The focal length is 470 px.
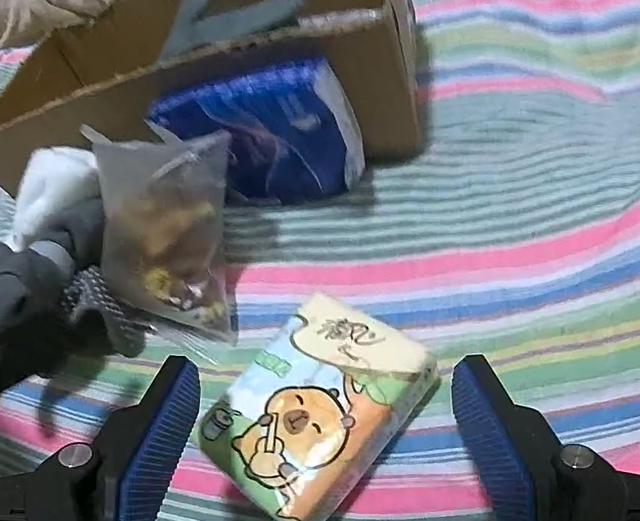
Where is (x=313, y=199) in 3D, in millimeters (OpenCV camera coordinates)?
(-3, -25, 192)

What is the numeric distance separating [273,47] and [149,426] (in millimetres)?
125

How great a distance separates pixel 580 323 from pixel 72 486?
0.14 metres

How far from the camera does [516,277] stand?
152mm

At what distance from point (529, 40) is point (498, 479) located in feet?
0.76

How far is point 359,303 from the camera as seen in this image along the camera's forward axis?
167 mm

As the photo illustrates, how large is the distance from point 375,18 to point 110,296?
142 mm

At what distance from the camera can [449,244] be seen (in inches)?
6.65

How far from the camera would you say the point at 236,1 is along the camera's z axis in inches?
9.86

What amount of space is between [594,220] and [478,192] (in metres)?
0.05

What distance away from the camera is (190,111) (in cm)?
16.0

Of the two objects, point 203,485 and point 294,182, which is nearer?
point 203,485

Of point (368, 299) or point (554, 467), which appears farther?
point (368, 299)

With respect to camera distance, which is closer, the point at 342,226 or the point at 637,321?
the point at 637,321

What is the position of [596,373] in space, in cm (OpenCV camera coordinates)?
(8.5, 3.6, 12.4)

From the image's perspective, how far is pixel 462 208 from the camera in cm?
17.4

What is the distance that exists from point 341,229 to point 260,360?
6.9 centimetres

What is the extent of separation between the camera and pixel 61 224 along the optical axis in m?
0.17

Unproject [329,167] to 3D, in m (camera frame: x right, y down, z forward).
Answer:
(0.003, -0.035, 0.175)

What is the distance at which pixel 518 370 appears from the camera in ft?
0.44

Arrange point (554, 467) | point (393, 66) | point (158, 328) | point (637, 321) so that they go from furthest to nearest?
point (158, 328) > point (393, 66) > point (637, 321) > point (554, 467)

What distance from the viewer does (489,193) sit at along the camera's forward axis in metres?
0.17

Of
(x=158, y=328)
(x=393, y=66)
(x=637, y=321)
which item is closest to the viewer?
(x=637, y=321)
